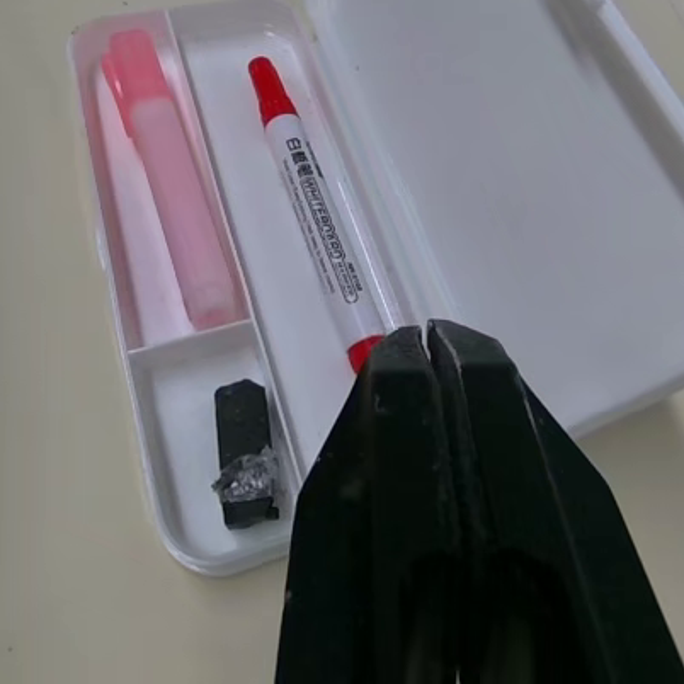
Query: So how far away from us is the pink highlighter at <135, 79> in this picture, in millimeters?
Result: The camera is 235 millimeters from the pink highlighter at <135, 79>.
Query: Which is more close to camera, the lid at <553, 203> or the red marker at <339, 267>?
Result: The lid, I think.
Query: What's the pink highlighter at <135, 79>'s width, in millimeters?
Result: That'd be about 17 millimeters.
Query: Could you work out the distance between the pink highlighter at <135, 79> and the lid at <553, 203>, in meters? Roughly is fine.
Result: approx 0.15 meters
